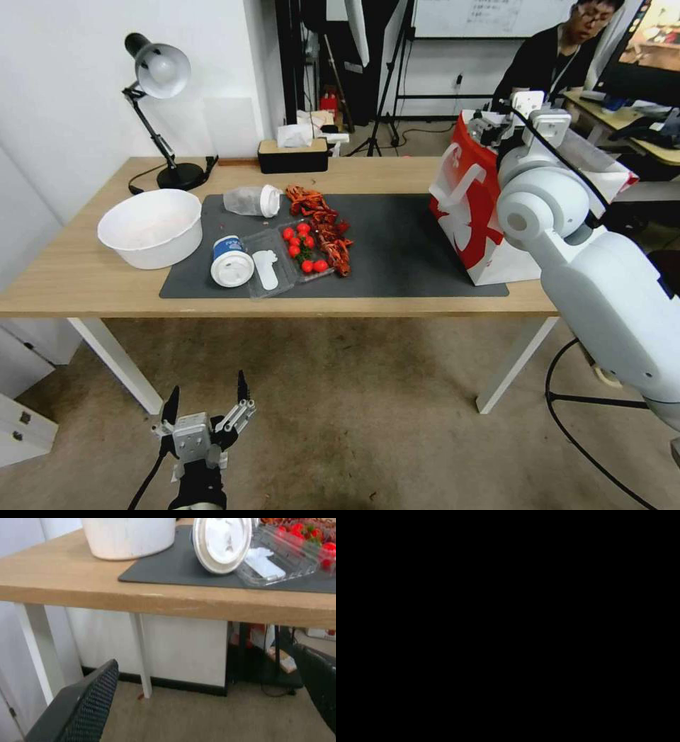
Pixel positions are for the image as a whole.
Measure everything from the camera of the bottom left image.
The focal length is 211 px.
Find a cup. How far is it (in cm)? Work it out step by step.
Position in the image: (223, 530)
Edge pixels: (192, 531), (251, 531)
Size in the image = 251 − 192 = 59 px
Real size ≈ 8.8 cm
Depth = focal length × real size ÷ size in the image = 211 × 8.8 ÷ 59 = 31.5 cm
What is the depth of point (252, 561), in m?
0.35
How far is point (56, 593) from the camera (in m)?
0.34
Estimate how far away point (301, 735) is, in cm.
98.5
